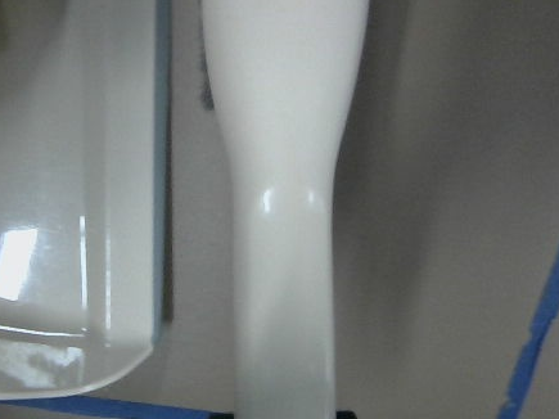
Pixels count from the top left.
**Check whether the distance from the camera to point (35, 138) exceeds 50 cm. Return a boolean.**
false

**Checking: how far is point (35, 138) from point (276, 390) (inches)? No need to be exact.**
6 in

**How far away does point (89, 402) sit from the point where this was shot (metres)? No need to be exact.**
0.26 m

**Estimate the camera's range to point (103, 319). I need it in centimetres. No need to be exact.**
25 cm

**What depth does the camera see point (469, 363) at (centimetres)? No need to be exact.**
27 cm

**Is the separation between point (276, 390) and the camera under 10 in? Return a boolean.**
true

